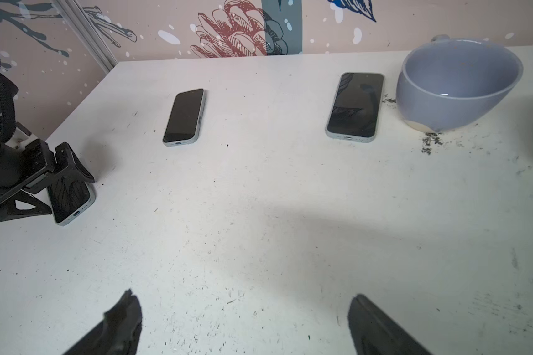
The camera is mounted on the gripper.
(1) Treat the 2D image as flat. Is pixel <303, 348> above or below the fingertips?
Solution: below
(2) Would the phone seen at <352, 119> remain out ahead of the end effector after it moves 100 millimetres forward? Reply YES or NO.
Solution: YES
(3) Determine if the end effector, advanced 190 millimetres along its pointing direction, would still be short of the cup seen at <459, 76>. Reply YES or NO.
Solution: YES
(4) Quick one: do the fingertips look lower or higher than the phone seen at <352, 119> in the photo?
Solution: lower
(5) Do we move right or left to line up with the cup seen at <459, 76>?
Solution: right
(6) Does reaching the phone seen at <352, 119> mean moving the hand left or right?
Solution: right
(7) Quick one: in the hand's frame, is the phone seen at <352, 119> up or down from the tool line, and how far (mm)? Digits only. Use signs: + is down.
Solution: -21
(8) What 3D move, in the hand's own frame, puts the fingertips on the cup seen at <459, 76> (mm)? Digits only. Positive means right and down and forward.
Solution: [310, -81, 271]
